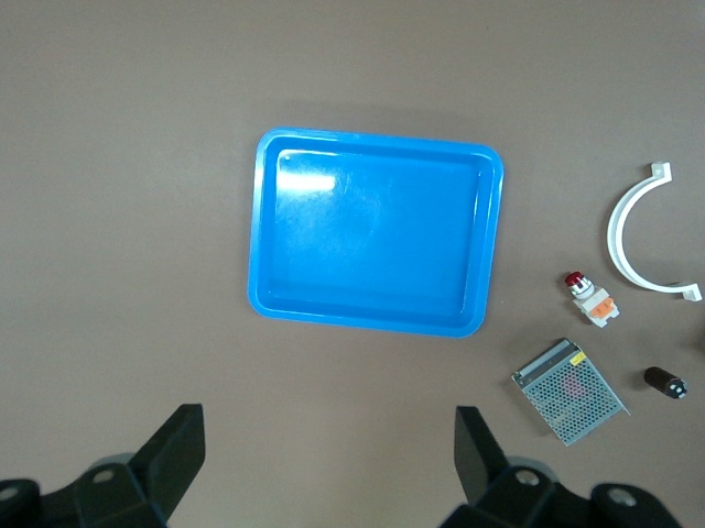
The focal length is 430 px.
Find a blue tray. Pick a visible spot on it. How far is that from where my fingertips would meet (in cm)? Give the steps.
Where the fingertips would meet: pixel (329, 429), depth ≈ 16.4 cm
Blue tray: pixel (376, 226), depth ≈ 61.2 cm
Forward = object depth − fingertip depth = 61.2 − 16.4 = 44.8 cm
Right of the fingertips ≈ 3.9 cm
Down from the fingertips ≈ -12.3 cm
Distance = √(forward² + right² + down²) = √(44.8² + 3.9² + (-12.3)²) = 46.6 cm
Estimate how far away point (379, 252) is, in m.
0.616
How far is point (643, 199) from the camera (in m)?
0.592
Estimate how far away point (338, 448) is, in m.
0.658
